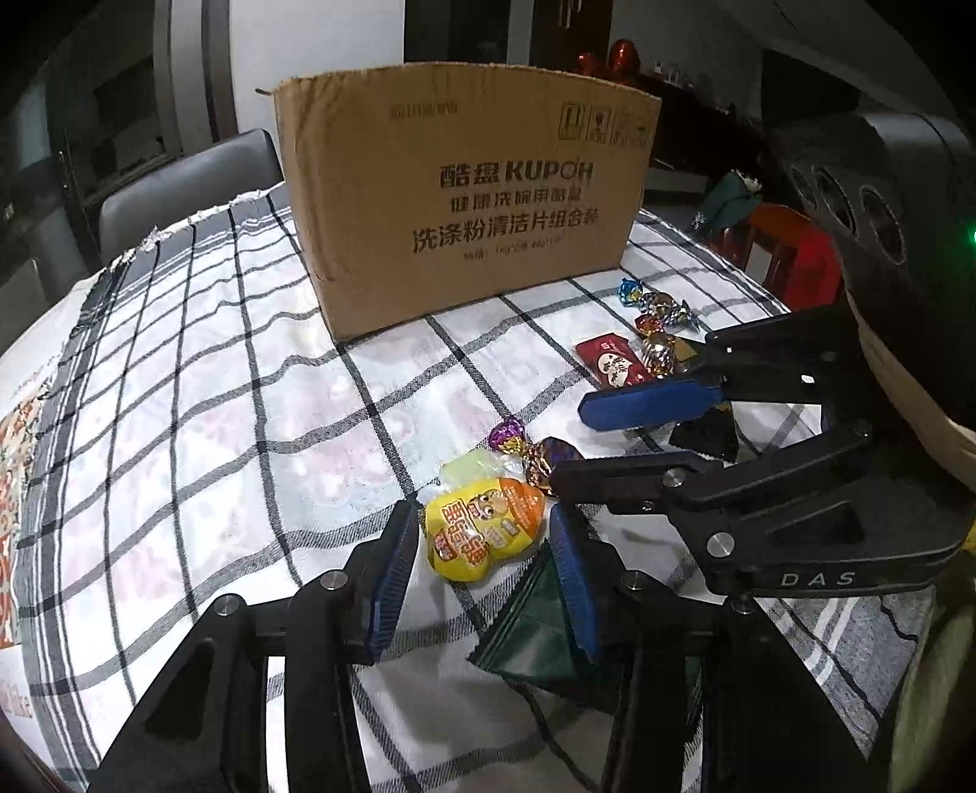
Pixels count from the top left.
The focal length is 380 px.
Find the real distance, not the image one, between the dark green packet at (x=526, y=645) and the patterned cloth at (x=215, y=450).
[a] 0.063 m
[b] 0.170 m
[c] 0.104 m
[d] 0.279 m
[b]
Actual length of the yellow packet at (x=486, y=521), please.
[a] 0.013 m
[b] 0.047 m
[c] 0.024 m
[b]
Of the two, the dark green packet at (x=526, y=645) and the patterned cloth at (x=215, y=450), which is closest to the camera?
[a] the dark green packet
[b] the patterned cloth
[a]
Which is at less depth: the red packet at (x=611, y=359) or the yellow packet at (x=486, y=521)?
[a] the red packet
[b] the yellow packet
[b]
